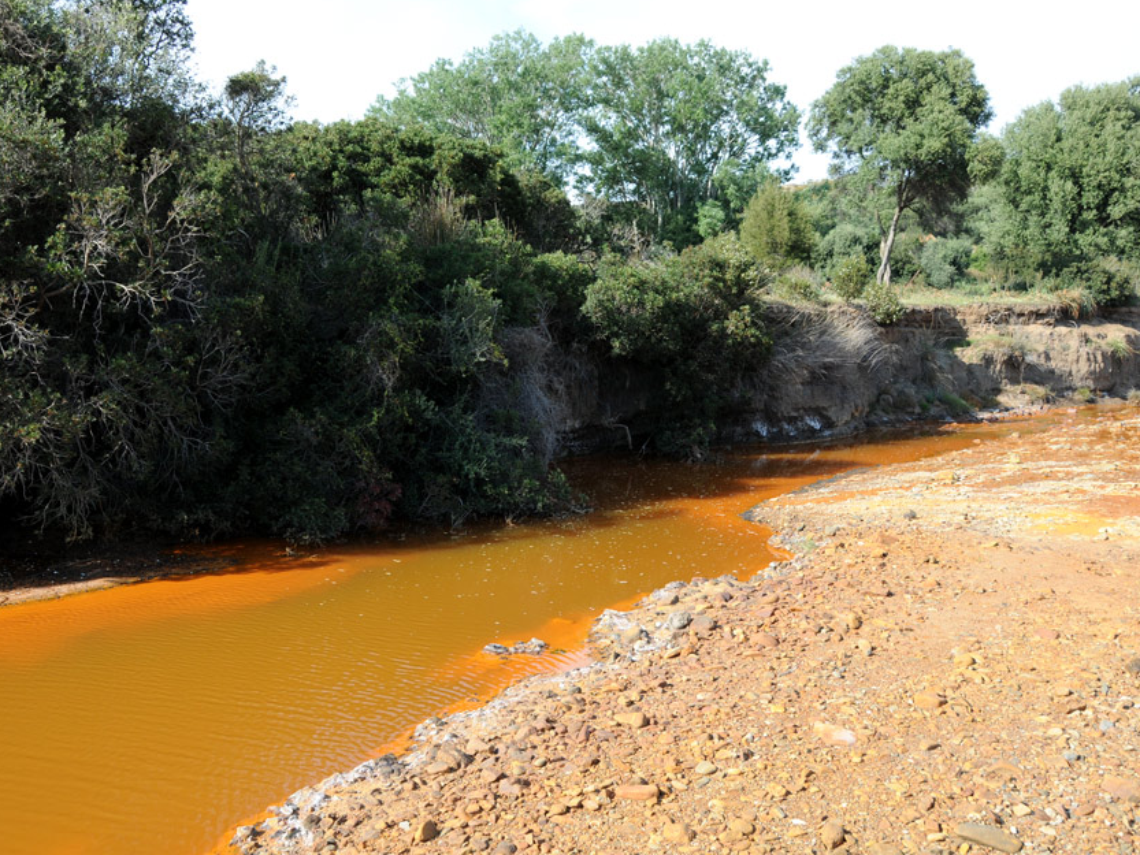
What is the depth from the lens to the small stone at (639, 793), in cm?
422.3
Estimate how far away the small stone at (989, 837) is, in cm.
363.1
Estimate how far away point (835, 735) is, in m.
4.711
